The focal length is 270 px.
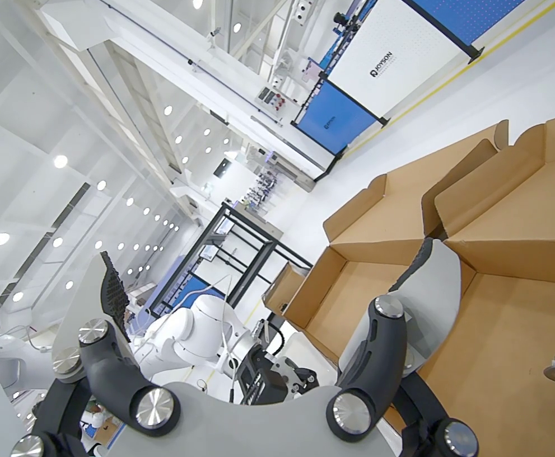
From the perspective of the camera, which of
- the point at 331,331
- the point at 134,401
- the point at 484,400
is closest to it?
the point at 134,401

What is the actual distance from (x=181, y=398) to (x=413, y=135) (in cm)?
321.2

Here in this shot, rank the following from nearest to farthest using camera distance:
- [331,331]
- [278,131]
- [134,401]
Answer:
[134,401] < [331,331] < [278,131]

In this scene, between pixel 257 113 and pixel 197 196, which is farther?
pixel 197 196

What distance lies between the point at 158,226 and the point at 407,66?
4886 millimetres

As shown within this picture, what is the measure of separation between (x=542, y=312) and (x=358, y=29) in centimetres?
378.4

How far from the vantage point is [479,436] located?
242 mm

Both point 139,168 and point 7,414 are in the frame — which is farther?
point 139,168

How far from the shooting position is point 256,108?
3.514m

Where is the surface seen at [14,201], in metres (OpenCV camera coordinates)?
(-3.137, -0.325, 2.936)

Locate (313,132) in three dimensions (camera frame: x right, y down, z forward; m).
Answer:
(0.597, -1.690, 4.783)

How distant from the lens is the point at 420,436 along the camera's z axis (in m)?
0.074

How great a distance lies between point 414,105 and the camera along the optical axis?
10.721ft

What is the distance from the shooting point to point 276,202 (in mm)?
4848

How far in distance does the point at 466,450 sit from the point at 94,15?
10.931ft

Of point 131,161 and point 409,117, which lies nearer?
point 409,117

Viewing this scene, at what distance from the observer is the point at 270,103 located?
140.37 inches

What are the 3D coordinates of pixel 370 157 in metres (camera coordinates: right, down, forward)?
(1.189, -0.927, 3.559)

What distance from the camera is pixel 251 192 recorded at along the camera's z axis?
15.803ft

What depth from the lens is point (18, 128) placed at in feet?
8.396

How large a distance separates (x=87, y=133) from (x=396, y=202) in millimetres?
4215

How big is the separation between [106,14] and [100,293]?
10.923 feet

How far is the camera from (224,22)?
3.945m
